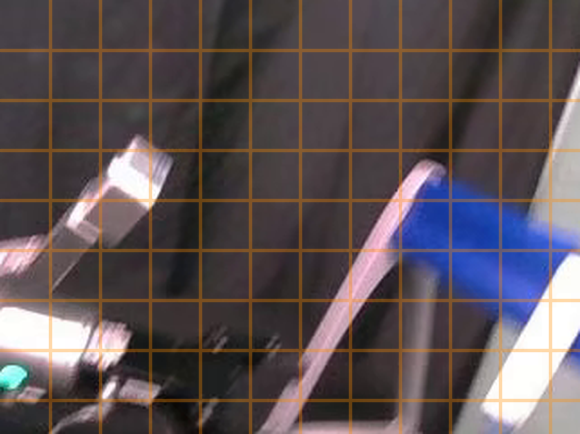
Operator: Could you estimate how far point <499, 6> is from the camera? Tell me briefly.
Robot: About 935 millimeters.
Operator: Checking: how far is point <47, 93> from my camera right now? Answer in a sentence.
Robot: The camera is 830 millimeters from point <47, 93>.
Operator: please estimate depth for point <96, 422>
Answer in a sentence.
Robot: The camera is 596 millimeters from point <96, 422>.
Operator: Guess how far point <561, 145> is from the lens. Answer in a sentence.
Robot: It's 1002 millimeters away.
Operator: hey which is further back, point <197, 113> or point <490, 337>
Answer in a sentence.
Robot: That would be point <490, 337>.
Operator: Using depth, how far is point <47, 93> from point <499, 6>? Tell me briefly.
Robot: Roughly 565 millimeters in a straight line.
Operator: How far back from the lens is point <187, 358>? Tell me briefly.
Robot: 481 millimeters or so.
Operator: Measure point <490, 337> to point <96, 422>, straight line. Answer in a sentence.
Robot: My estimate is 640 millimeters.
